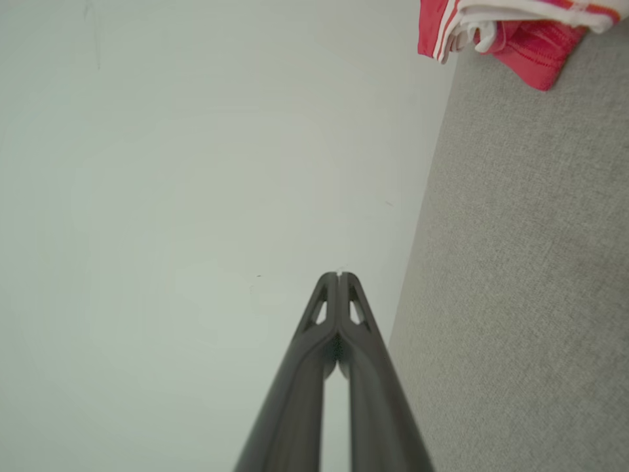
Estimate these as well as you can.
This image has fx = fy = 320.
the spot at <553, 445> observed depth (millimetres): 146
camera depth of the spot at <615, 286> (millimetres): 123
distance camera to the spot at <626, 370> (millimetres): 114
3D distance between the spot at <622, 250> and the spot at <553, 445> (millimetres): 101
